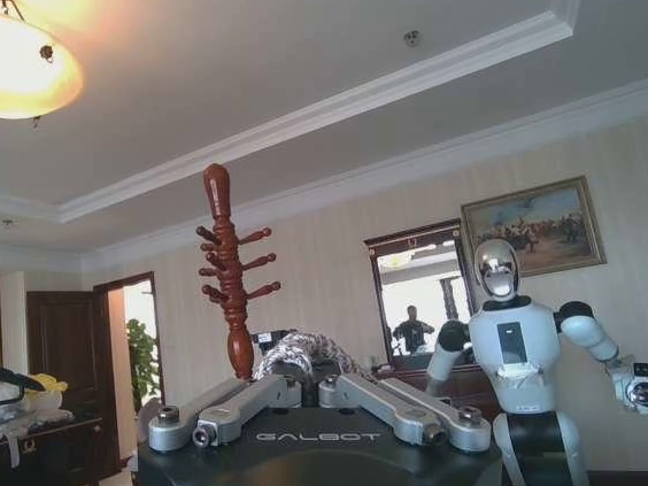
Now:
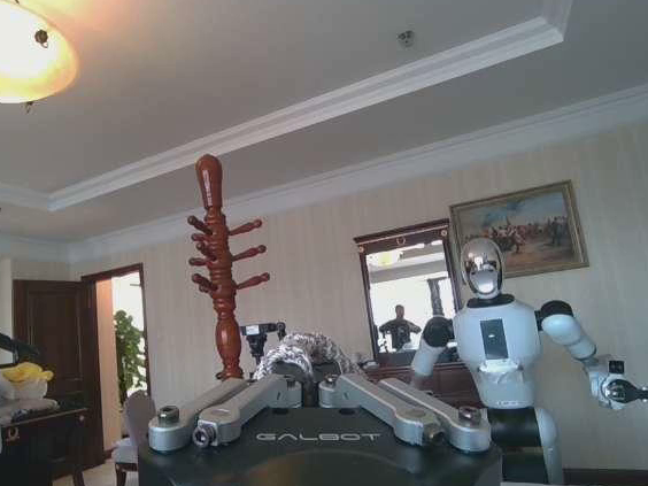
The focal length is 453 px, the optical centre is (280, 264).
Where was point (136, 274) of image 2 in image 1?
[147, 282]
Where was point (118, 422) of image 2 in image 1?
[133, 431]
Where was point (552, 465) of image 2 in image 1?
[576, 471]
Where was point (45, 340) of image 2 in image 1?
[59, 351]
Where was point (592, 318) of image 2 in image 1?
[612, 318]
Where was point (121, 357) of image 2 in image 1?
[134, 366]
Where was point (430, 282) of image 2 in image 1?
[442, 282]
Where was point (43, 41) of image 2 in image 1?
[48, 57]
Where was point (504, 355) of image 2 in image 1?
[523, 359]
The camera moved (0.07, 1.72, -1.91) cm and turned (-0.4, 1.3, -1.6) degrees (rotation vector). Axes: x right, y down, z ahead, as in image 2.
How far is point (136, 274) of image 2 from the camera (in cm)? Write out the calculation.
In image 1: (147, 282)
Lens distortion: small
With the camera's turn undone = (147, 282) rotated by (0.4, -1.3, 1.6) degrees = (135, 275)
Shift in x = 135 - 136 = -1 px, too small to triangulate
Depth ≈ 484.5 cm
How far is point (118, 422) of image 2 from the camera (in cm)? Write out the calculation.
In image 1: (133, 431)
Lens distortion: small
With the camera's turn undone = (133, 431) rotated by (0.4, -1.3, 1.6) degrees = (117, 424)
Shift in y = 424 - 422 = 2 px, too small to triangulate
Depth ≈ 528.0 cm
